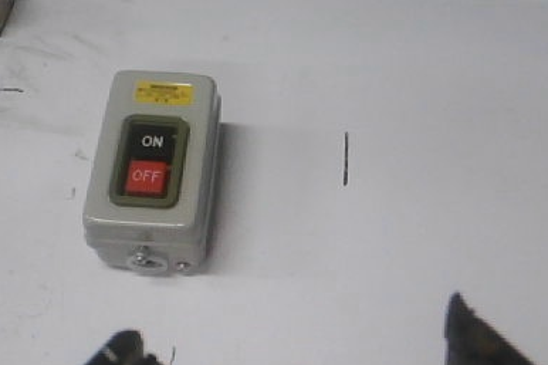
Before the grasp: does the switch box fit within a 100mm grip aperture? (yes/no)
yes
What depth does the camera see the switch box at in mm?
The camera is 331mm from the switch box.
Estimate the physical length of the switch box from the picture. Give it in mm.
Roughly 106mm.
